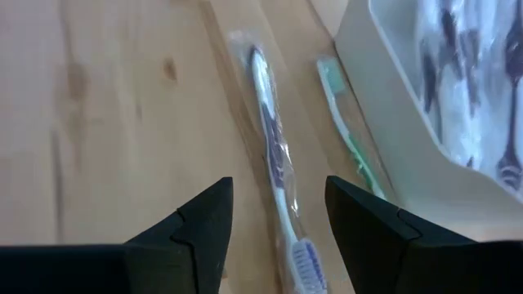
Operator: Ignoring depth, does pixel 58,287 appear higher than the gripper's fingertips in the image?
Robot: No.
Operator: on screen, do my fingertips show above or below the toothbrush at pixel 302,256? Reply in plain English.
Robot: The fingertips appear above the toothbrush at pixel 302,256 in the picture.
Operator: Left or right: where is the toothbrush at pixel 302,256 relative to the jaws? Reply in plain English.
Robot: The toothbrush at pixel 302,256? right.
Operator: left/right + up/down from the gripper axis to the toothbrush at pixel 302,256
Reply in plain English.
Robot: Shift 1.4cm right and 5.6cm down.
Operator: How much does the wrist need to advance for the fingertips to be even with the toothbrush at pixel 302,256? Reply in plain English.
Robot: Approx. 2.3cm.
